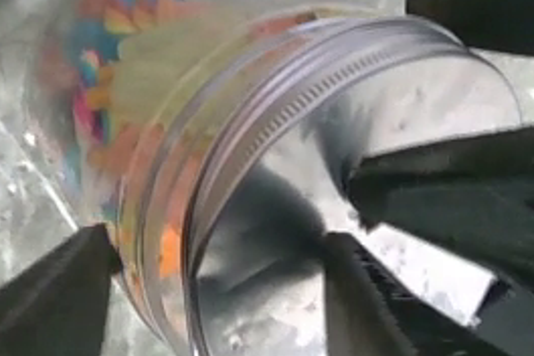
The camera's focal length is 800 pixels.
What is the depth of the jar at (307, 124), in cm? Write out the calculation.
Physical span ≈ 7.7 cm
Opposite edges: (126, 287), (425, 20)
Span in pixels = √((425 - 126)² + (287 - 20)²) = 401 px
Depth = focal length · physical span / span in pixels = 800 · 7.7 / 401 = 15.4 cm
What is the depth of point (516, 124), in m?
0.164
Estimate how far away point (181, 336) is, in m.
0.141
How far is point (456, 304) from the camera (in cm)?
17.3
